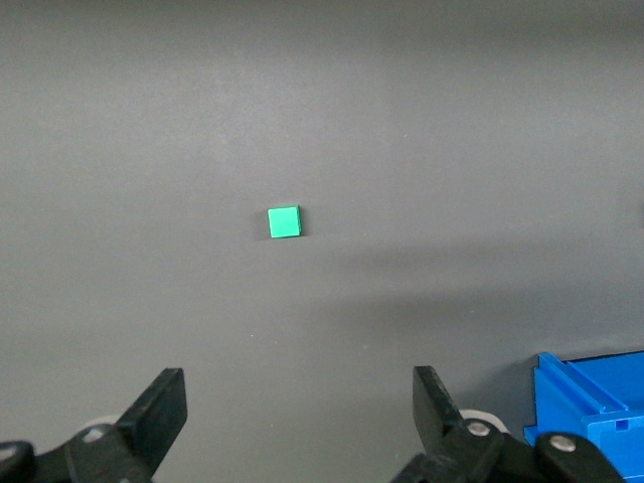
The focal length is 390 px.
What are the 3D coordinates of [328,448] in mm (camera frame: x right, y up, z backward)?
(5, -301, -578)

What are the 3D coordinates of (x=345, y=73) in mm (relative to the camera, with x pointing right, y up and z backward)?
(26, 214, -484)

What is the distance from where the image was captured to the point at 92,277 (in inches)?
20.84

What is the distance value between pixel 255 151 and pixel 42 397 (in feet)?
1.548

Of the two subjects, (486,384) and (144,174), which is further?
(486,384)

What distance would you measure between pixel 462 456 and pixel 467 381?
51.7 centimetres

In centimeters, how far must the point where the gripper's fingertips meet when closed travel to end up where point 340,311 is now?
37.8

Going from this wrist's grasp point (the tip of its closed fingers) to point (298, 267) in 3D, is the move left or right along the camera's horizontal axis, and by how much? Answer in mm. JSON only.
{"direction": "left", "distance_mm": 26}

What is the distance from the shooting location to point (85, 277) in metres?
0.529

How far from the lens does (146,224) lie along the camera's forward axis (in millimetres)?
517

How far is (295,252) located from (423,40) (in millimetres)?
310

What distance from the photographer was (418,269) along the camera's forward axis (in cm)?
52.9

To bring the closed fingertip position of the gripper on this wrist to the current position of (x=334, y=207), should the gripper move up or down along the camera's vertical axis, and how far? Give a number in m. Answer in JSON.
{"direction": "up", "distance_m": 0.112}

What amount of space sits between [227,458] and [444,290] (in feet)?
1.328

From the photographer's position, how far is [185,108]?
19.30 inches

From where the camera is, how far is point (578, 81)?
0.486 m

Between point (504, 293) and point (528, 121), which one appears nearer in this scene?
point (528, 121)

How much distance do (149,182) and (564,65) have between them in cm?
54.7

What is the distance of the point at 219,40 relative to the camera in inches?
18.73

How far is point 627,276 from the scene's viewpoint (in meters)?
0.533

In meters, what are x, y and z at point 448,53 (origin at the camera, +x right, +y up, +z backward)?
(0.152, 0.238, -0.480)

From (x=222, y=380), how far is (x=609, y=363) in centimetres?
54.5

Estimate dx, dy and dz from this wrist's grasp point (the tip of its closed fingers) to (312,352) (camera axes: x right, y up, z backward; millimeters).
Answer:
(-8, -88, -386)

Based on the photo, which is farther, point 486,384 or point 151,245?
point 486,384

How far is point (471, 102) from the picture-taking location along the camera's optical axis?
490mm
